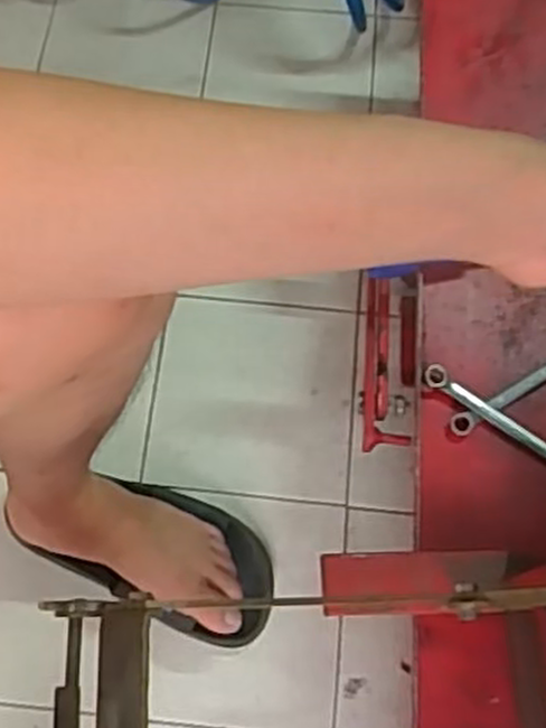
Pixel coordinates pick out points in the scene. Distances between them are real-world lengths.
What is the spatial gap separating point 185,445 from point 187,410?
0.035m

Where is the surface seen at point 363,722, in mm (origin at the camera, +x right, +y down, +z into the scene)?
(77, 305, 765)

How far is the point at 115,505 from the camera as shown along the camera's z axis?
2.419ft

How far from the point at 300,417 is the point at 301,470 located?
53mm

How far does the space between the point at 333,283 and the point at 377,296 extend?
16.0cm

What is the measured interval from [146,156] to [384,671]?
2.015 ft

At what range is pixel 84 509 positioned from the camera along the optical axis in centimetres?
70.9

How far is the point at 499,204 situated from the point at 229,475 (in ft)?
1.931

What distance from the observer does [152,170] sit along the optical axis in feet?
0.915

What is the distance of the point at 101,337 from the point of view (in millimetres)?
357

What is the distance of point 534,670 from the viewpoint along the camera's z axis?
57.8 centimetres

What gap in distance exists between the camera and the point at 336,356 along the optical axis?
2.835 ft

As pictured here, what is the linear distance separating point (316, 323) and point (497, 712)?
0.405 m

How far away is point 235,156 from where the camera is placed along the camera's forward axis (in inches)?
11.12

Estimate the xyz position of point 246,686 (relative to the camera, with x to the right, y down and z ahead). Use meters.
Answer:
(-0.023, 0.280, 0.778)

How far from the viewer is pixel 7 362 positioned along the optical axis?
0.343 meters

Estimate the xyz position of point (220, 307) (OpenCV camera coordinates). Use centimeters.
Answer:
(-5.5, -6.2, 88.5)

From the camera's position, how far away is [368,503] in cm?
82.5
